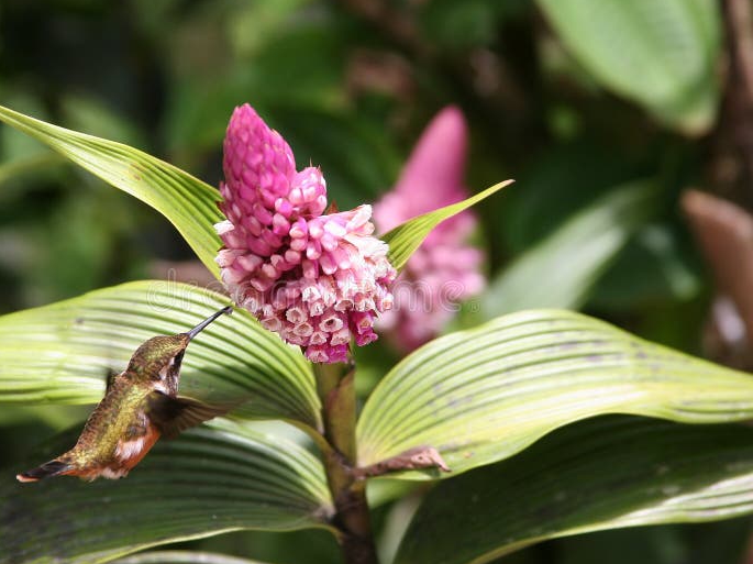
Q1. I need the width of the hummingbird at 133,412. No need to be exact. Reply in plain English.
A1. About 2 centimeters, judging by the image.

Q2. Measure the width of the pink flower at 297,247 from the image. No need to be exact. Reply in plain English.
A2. Roughly 4 centimeters.

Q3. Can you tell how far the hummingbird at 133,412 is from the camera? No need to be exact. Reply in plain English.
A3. Roughly 39 centimeters.

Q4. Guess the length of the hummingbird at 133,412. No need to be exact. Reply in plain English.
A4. around 7 centimeters

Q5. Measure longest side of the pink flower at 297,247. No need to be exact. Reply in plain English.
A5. Best guess, 7 centimeters.

